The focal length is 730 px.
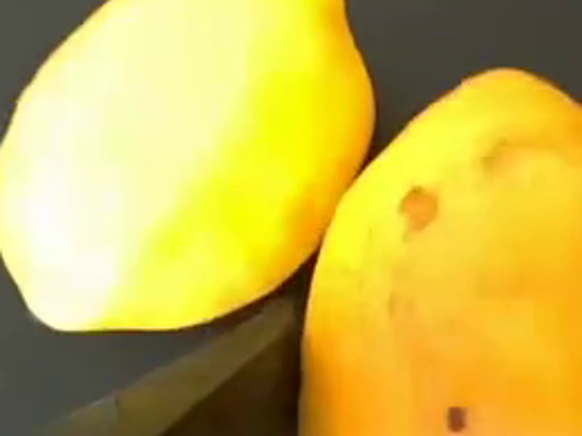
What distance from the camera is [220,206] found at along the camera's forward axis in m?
0.107

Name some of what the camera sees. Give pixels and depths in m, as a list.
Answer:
- lemon [182,135]: 0.107 m
- orange fruit [495,336]: 0.080 m

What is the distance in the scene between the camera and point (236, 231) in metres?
0.108

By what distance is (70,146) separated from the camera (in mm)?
113

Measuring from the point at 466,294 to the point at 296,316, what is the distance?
1.16 inches

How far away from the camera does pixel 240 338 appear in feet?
0.314

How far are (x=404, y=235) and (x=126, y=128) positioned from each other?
1.78 inches

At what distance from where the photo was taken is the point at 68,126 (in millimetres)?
115

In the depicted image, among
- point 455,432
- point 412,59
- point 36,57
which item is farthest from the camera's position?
point 36,57

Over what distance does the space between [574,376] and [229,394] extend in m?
0.039

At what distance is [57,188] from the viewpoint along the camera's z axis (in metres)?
0.112

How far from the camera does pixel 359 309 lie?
0.090 m

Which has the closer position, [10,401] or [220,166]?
[220,166]

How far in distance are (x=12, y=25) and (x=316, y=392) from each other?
0.390 feet

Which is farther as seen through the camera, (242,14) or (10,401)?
(10,401)

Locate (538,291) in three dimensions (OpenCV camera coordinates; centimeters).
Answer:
(2.8, 0.9, 8.0)

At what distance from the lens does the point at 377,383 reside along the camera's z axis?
87 mm

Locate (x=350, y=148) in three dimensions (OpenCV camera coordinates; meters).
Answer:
(0.009, -0.011, 0.114)
